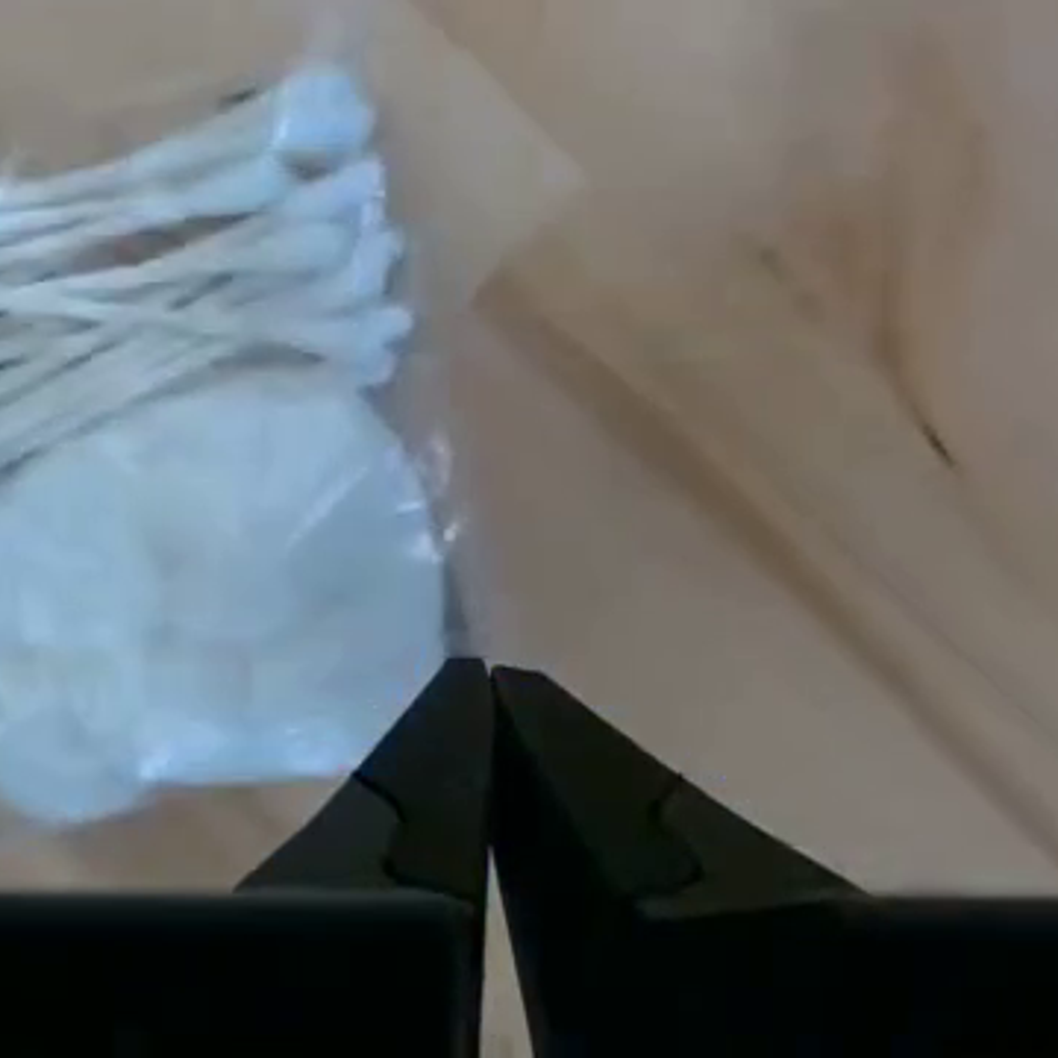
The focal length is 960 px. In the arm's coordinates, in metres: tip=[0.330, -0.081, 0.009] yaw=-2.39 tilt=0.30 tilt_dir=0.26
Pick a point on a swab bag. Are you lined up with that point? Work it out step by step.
Swab bag: pixel (148, 504)
Where the gripper would land: (515, 641)
Gap right in the picture ≈ -0.049 m
Gap up in the picture ≈ 0.017 m
Picture right, in the arm's axes = (cos(yaw), sin(yaw)) = (cos(-2.39), sin(-2.39)) = (-0.731, -0.683)
Picture up, in the arm's axes = (-sin(yaw), cos(yaw)) = (0.683, -0.731)
Move = gap right · picture right + gap up · picture up = -0.049 · (-0.731, -0.683) + 0.017 · (0.683, -0.731) = (0.047, 0.021) m
Goal = tip + move = (0.330, -0.081) + (0.047, 0.021) = (0.377, -0.060) m
Length of the move = √(0.047² + 0.021²) = 0.051 m
Lined up (within 0.02 m)? 0.051 ≥ 0.02, so no
